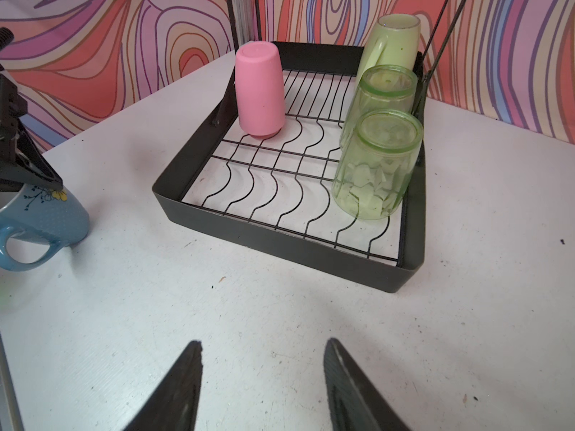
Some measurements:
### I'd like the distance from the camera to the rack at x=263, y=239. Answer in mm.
249 mm

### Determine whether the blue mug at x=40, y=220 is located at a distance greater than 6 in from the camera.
Yes

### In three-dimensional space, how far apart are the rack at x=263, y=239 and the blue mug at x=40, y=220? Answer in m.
0.249 m

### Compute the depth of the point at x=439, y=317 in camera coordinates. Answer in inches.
10.4 in

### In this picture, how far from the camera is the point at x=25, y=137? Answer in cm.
21.3 cm

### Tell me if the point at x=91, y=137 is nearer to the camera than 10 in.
No

